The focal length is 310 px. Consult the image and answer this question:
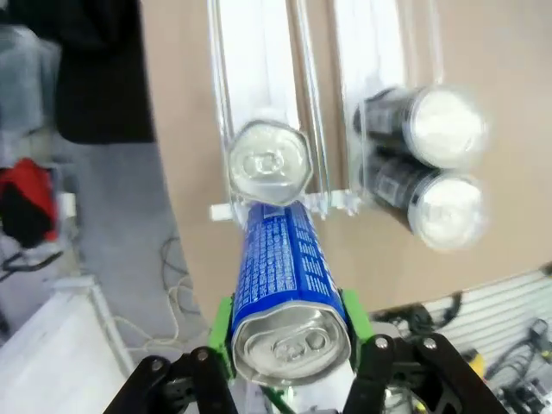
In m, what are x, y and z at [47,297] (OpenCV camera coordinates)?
(-1.275, 0.480, 1.374)

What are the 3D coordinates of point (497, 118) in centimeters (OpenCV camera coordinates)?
(27.3, -11.5, 30.8)

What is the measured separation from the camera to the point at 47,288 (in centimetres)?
135.6

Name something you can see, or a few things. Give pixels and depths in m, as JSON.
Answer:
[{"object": "white dispenser", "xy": [258, 60], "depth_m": 0.284}, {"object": "blue Pocari Sweat can", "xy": [280, 260], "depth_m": 0.138}]

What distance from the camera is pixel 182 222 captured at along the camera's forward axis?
338mm

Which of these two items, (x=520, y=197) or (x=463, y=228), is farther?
(x=520, y=197)

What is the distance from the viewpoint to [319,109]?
0.991ft

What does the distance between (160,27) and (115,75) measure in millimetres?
574

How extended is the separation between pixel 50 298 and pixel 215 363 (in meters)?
1.754

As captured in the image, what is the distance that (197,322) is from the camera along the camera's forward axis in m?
1.407

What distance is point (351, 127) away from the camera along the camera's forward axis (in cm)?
30.5

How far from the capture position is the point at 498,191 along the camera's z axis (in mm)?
337

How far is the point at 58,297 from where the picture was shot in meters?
1.315

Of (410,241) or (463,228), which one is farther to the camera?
(410,241)

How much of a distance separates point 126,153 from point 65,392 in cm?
107.2

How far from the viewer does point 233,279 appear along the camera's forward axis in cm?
36.1

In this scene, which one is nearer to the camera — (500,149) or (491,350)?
(500,149)

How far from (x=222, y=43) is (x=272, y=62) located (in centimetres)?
5.4
